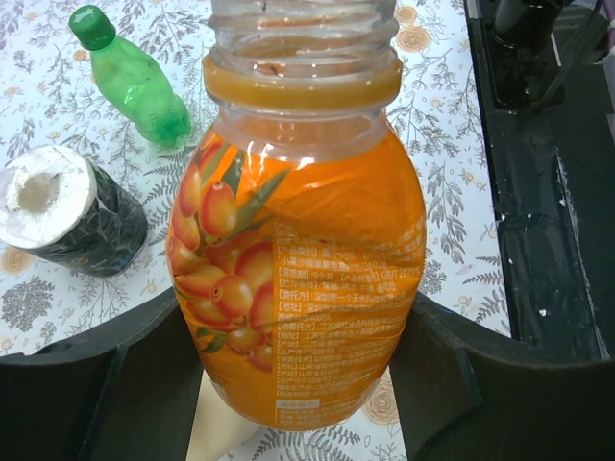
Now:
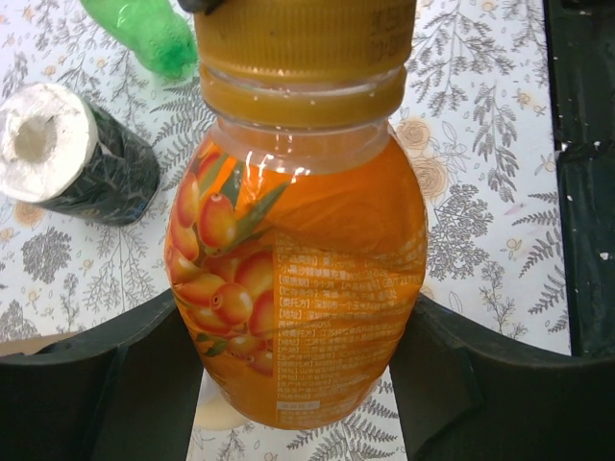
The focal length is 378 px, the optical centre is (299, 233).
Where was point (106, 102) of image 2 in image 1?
[103, 164]
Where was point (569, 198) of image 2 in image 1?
[510, 261]
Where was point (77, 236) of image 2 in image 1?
[60, 286]
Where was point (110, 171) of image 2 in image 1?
[104, 224]
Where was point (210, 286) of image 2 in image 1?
moved
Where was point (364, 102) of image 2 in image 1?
moved
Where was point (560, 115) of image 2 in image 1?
[498, 191]
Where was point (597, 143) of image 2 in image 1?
[529, 215]
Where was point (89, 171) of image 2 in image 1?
[85, 222]
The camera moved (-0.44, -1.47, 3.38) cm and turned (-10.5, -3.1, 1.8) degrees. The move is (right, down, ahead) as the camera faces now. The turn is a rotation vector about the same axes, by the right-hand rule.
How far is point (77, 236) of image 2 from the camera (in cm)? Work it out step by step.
Match in image 1: (60, 286)
Lens distortion: small
Corrected for the turn = (60, 286) rotated by (10.5, 3.1, -1.8) degrees = (91, 223)
Disparity in x = 91 - 77 = 14 px
Pixels from centre = 91 - 299 = -208 px
Depth = (focal length * move right - pixels from centre * move ahead) / disparity = (378 * (-0.44) - (-208) * 3.38) / 14 = (-166.32 - (-703.04)) / 14 = 536.72 / 14 = 38.3 cm
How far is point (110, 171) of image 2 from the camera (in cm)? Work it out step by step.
Match in image 1: (104, 224)
Lens distortion: small
Corrected for the turn = (104, 224) rotated by (10.5, 3.1, -1.8) degrees = (124, 161)
Disparity in x = 124 - 110 = 14 px
Pixels from centre = 124 - 299 = -175 px
Depth = (focal length * move right - pixels from centre * move ahead) / disparity = (378 * (-0.44) - (-175) * 3.38) / 14 = (-166.32 - (-591.5)) / 14 = 425.18 / 14 = 30.4 cm
